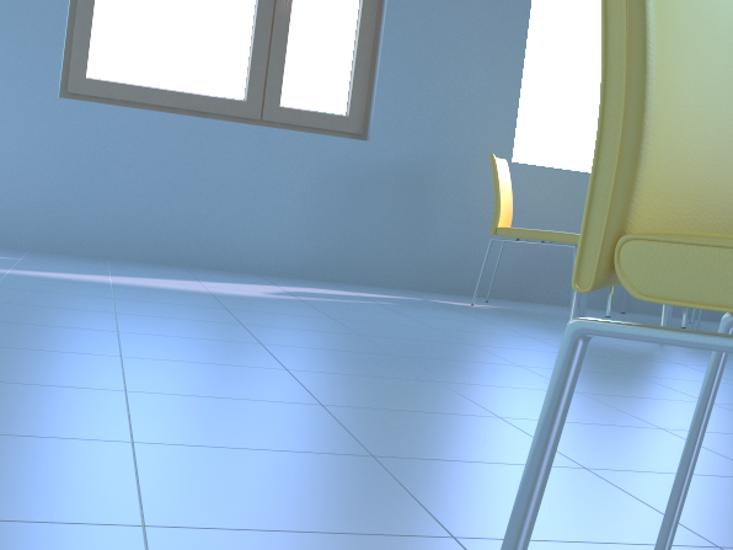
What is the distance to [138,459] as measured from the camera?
1.47 meters

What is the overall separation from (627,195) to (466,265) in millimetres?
4904

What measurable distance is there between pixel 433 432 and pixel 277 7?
376 cm

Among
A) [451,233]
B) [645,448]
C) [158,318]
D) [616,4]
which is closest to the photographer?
[616,4]

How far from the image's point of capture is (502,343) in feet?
11.4

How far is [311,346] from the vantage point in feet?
9.34

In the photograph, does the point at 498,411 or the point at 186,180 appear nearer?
the point at 498,411

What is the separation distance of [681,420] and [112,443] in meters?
1.31

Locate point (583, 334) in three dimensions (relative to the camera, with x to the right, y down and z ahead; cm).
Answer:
(13, 4, 66)

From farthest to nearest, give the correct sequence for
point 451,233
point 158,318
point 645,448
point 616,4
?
point 451,233 > point 158,318 > point 645,448 > point 616,4

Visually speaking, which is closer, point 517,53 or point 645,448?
point 645,448

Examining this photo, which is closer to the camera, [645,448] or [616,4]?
[616,4]

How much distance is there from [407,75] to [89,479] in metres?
4.26

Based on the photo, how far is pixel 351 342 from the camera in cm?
303

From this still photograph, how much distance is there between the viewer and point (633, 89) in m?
0.65

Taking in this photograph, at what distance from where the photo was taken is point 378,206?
5.41m

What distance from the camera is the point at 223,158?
5.21 meters

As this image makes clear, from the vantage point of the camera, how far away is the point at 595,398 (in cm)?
252

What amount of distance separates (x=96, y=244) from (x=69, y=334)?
263 cm

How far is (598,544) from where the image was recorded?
131 centimetres

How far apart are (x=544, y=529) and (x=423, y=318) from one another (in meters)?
2.70

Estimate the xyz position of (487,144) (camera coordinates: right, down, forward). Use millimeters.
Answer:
(618, -664, 5520)

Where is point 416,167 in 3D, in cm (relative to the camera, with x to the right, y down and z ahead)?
(25, -54, 544)
